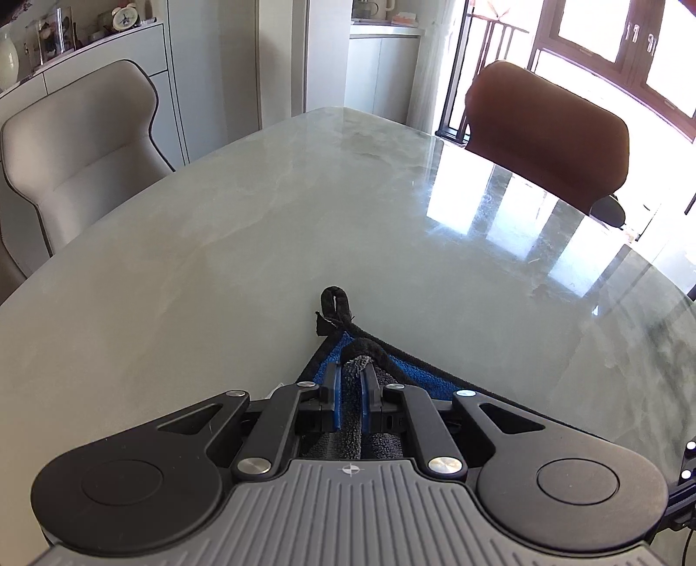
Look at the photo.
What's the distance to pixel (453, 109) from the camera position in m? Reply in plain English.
About 1.804 m.
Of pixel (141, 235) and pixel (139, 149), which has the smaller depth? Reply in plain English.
It looks like pixel (141, 235) is nearer.
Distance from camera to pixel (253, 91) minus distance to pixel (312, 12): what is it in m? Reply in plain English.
It's 0.288 m deeper.
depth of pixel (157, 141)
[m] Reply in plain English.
Somewhere near 0.847 m.
